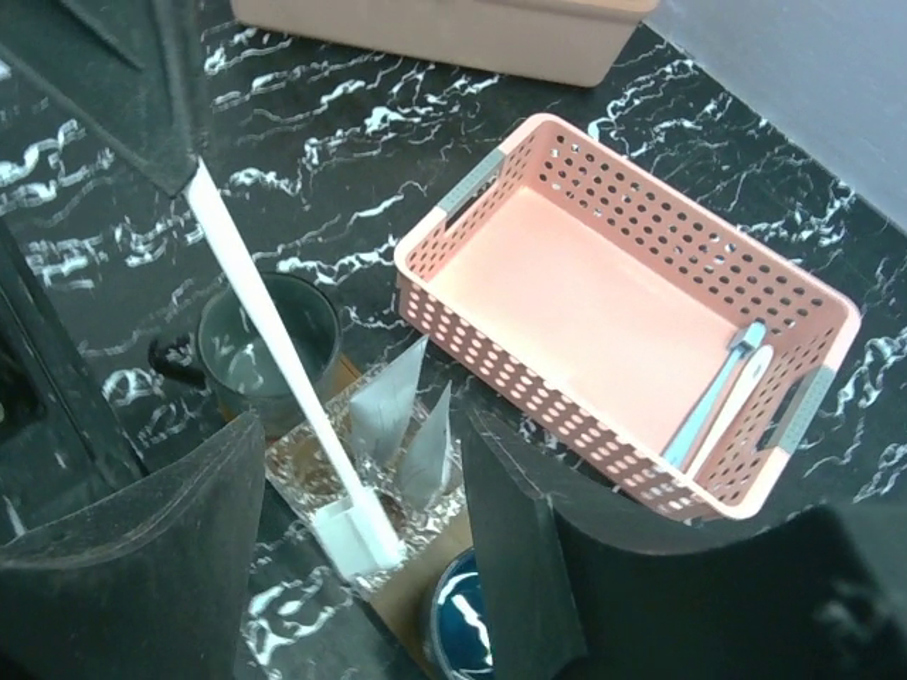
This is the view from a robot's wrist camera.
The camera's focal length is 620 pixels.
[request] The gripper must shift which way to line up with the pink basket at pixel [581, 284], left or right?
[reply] Right
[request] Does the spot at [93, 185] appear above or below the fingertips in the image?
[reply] Above
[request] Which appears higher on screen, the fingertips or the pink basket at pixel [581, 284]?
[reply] The pink basket at pixel [581, 284]
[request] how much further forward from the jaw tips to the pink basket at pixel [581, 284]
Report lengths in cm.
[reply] Approximately 30.5 cm
